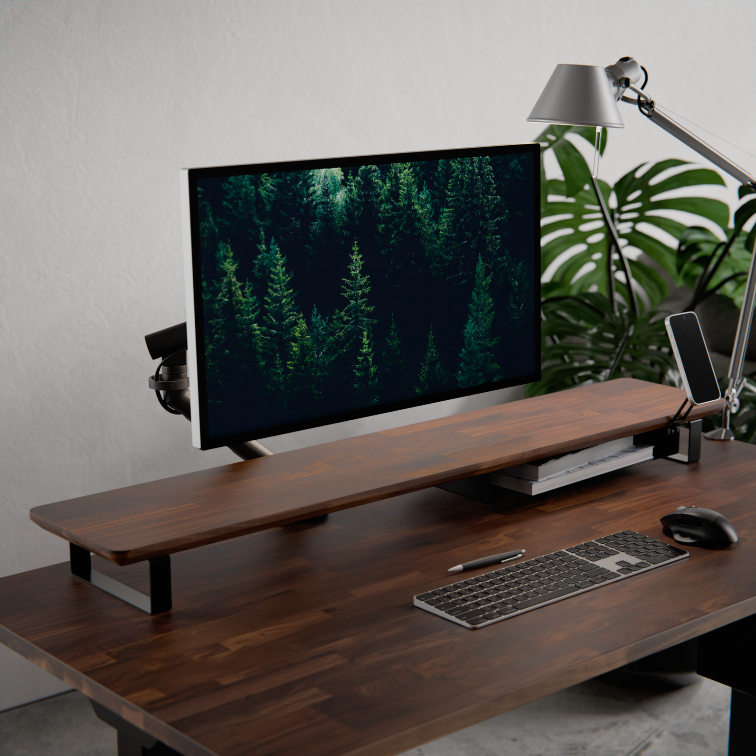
What's the distance from my viewpoint to the pen at column 488, row 560? Measure in meters. No need to be exact. Digits only.
=> 2.0
What's the distance to the computer monitor from the camera position? Measure in meters. No need to be exact. Digits only.
=> 2.0
Work out how far the white book cover at column 574, row 472 is from the camera's viewpoint. Measure in meters. No need to be exact. Digits only.
=> 2.2
